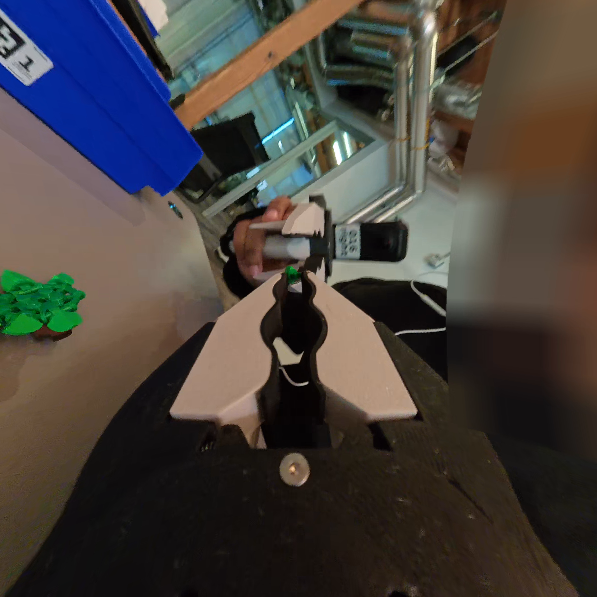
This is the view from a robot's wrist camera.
Kindly provide the distance between point (146, 6) and point (97, 360). Report lengths in cm. Roughly is fine. 255 centimetres
Figure out whether point (25, 83) or point (257, 153) is nearer the camera. point (25, 83)
Taking point (406, 398) as the closer one, how much farther is point (374, 283)? Report lengths in cm. Roughly is fine. 35 centimetres
Tell me how far into the scene point (97, 360) sits, measured from the camera. Report lengths in cm. Roughly is fine. 14 centimetres
Please tell me the depth of point (146, 6) as seen from the camera. Report lengths in cm. Roughly is fine. 160 centimetres
Camera-to-point (466, 96) range? Report lengths in cm. Roughly is fine. 204 centimetres
What is the true 3D distance from point (466, 96) to point (374, 283)? Report lengths in cm. Roughly is fine. 261 centimetres
